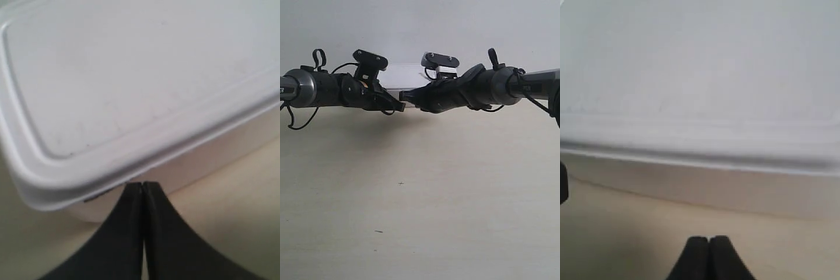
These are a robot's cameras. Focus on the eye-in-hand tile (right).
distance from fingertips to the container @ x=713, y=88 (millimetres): 64
